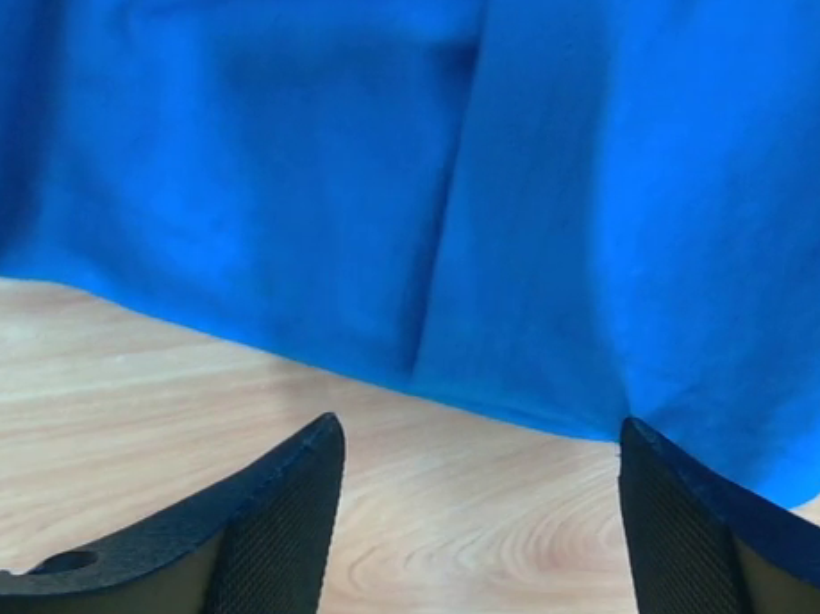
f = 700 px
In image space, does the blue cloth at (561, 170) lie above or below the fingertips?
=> above
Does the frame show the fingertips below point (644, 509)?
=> no
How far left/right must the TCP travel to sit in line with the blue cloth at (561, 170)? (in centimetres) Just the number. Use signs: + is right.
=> 1.5
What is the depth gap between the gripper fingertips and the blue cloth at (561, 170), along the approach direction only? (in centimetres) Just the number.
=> 2.1
